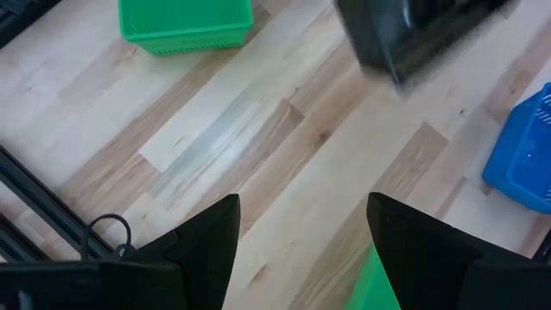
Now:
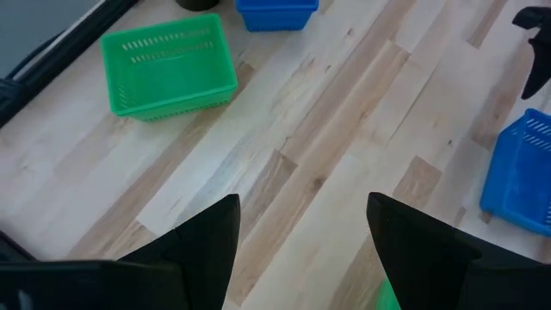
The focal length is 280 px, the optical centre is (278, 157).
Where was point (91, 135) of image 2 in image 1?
[98, 63]
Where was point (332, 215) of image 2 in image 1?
[334, 169]
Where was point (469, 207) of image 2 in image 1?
[471, 177]
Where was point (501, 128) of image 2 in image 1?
[515, 103]
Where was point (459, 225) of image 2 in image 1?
[458, 193]
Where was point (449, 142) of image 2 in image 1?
[461, 111]
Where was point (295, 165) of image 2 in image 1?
[302, 116]
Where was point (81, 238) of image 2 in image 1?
[83, 164]
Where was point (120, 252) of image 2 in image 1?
[120, 183]
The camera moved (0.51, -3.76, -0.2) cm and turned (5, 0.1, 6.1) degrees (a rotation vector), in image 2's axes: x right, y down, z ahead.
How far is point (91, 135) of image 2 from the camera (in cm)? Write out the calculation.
Match in image 1: (98, 63)
Lens distortion: small
With the camera's turn undone = (98, 63) rotated by (-5, -0.1, -6.1) degrees = (94, 108)
Disparity in y = 108 - 135 = -27 px
Pixels from centre = 108 - 157 = -49 px
Depth = (focal length * move down - pixels from centre * move ahead) / disparity = (280 * (-3.76) - (-49) * (-0.2)) / (-27) = (-1052.8 - 9.8) / (-27) = -1062.6 / (-27) = 39.4 cm
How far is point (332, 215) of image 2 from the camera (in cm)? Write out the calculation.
Match in image 1: (334, 169)
Lens distortion: small
With the camera's turn undone = (334, 169) rotated by (-5, -0.1, -6.1) degrees = (336, 188)
Disparity in y = 188 - 215 = -27 px
Pixels from centre = 188 - 157 = 31 px
Depth = (focal length * move down - pixels from centre * move ahead) / disparity = (280 * (-3.76) - 31 * (-0.2)) / (-27) = (-1052.8 - (-6.2)) / (-27) = -1046.6 / (-27) = 38.8 cm
